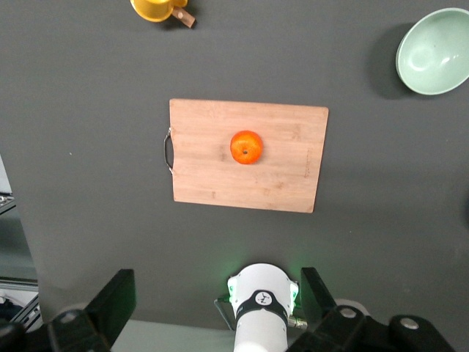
Q1. Estimate the orange's real width, not how big it looks in the image. In mm, please. Answer in JSON.
A1. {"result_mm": 65}

Q2. Estimate the wooden board's real width, not how big it looks in the image. In mm, please. Answer in JSON.
A2. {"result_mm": 324}

Q3. Estimate depth: the wooden board. In mm, please. Answer in JSON.
A3. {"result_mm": 640}

Q4. Please estimate how far the wooden board located at x=281, y=182 lies from the orange located at x=246, y=146. In mm, please. Answer in JSON.
A4. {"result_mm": 135}

